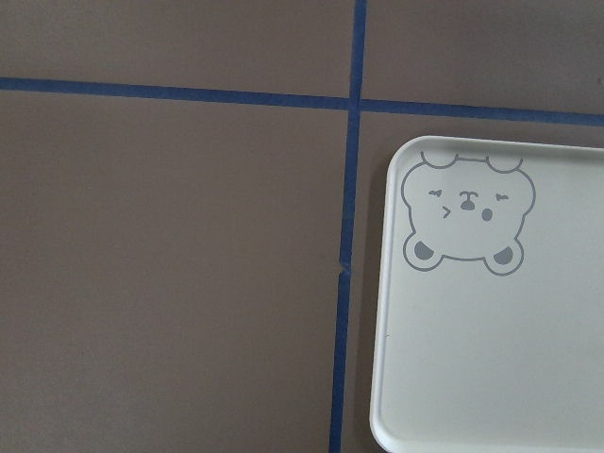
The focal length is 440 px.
How far away does point x=400, y=116 sit from the point where this was shot, in centimetres? 36.4cm
Give me the depth of point x=247, y=38. I need it in centimetres. 35.8cm
How far does point x=438, y=278 lie from the point of view of this shot, in centimetres? 36.8cm
Find the depth of point x=54, y=46. I need it in centimetres. 35.4cm
distance from camera to point x=205, y=325, in centimetres? 36.7cm
What distance is there between point x=438, y=278 and point x=534, y=25, in centimetres? 22.6cm
